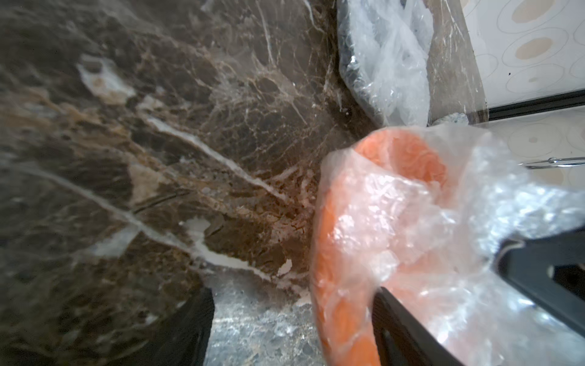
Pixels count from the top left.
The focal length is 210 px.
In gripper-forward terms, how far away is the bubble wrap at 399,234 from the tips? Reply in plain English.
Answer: The approach depth from the fingertips to the bubble wrap at 399,234 is about 23 mm.
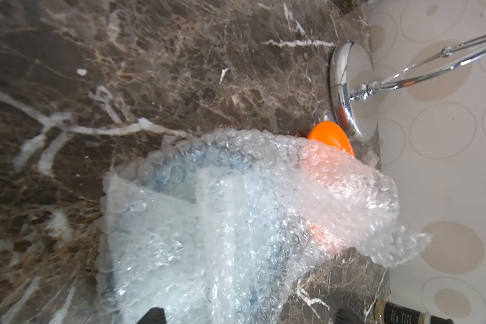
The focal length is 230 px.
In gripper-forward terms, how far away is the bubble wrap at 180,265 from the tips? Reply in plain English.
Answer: The approach depth from the fingertips to the bubble wrap at 180,265 is about 36 mm.
